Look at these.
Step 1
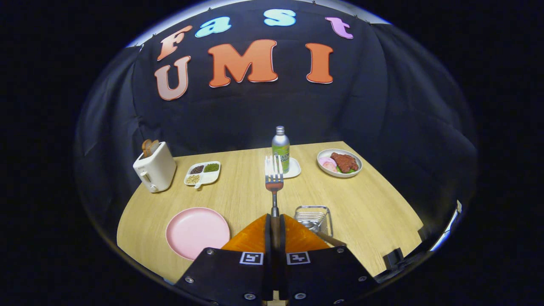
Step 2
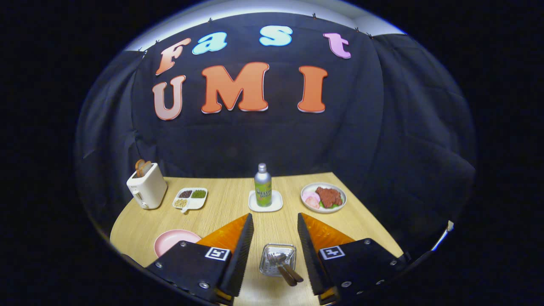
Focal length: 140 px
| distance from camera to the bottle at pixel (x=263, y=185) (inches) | 19 |
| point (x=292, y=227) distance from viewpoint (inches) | 17 |
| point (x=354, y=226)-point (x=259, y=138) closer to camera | point (x=354, y=226) |
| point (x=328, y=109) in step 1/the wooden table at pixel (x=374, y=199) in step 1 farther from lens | point (x=328, y=109) in step 1 |
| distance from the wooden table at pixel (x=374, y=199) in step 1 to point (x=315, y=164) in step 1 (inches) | 12 |
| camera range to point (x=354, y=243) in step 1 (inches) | 10 |
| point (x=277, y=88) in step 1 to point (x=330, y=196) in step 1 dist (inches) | 24 |
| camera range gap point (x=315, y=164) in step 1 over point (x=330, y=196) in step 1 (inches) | 7 |
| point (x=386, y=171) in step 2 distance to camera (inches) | 23 |
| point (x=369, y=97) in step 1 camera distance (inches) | 23 |
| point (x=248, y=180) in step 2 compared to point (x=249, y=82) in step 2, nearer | point (x=249, y=82) in step 2 |
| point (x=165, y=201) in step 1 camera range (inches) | 15 |
